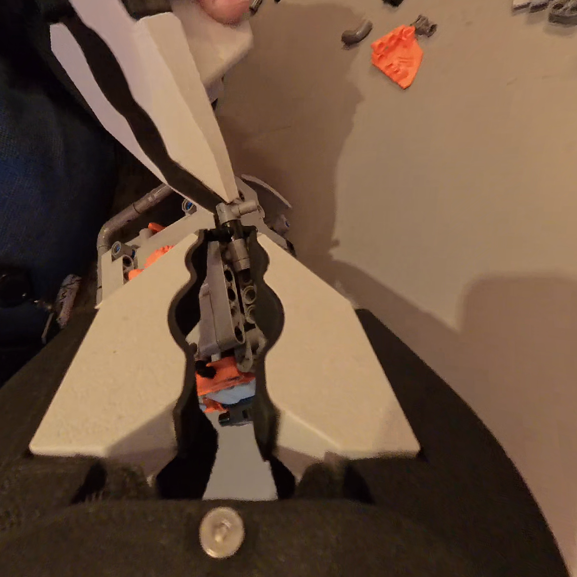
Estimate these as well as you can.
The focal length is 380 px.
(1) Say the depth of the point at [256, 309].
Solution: Roughly 109 millimeters.
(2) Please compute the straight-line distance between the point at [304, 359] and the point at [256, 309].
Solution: I'd say 30 millimeters.
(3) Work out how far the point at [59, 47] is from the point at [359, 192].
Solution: approx 180 millimeters
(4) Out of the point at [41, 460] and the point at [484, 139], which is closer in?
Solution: The closer one is the point at [41, 460].
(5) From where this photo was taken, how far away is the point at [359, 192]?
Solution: The depth is 248 millimeters.
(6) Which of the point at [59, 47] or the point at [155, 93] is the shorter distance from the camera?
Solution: The point at [155, 93], by the look of it.
